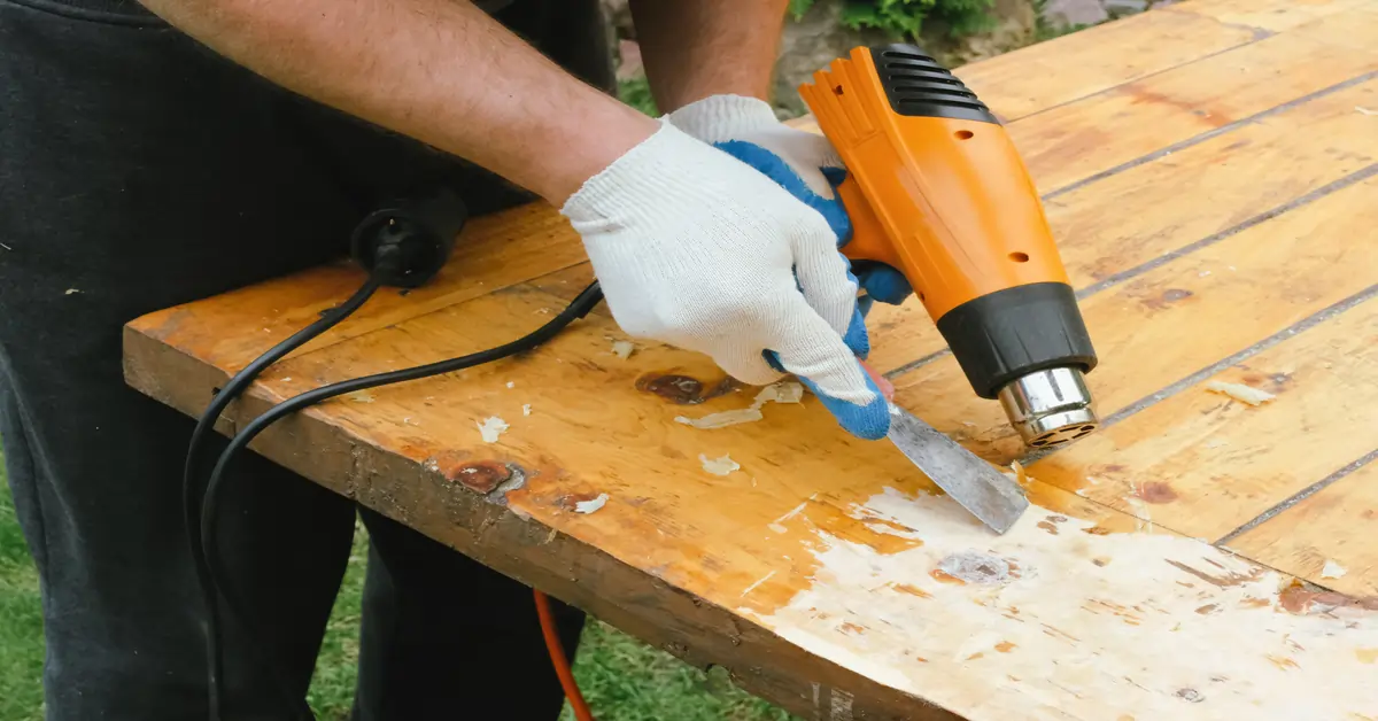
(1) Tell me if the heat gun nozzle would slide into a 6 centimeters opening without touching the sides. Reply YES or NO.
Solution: YES
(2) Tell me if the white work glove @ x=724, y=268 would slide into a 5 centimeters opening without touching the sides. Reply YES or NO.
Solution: NO
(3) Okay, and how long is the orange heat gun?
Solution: 23.5 centimeters
